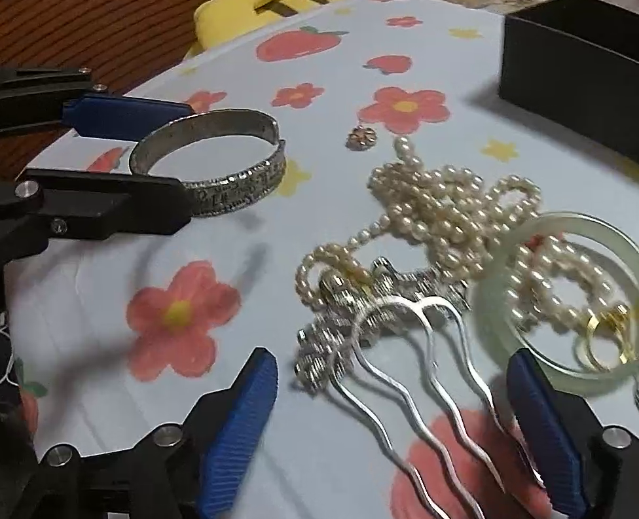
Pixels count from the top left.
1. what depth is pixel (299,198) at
roughly 18.9 cm
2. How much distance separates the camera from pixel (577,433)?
roughly 6.7 cm
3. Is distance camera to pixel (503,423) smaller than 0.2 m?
yes
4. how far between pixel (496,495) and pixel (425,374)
roughly 4.6 cm
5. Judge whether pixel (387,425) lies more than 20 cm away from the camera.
no
